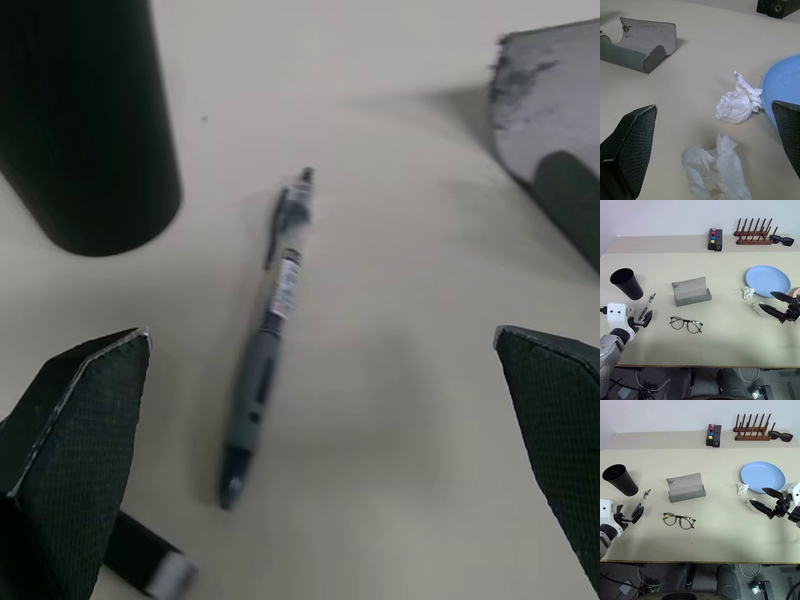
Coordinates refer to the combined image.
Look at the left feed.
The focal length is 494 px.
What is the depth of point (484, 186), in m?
0.201
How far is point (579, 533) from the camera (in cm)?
7.3
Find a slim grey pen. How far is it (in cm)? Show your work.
Position in the image: (266, 345)
Edges: (250, 334), (282, 341)
Size in pixels = sqrt((282 - 250)^2 + (341 - 334)^2) = 33 px
True size ≈ 1.0 cm
Distance from the camera = focal length * true size / size in pixels = 494 * 1.0 / 33 = 15.0 cm
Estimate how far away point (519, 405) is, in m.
0.091
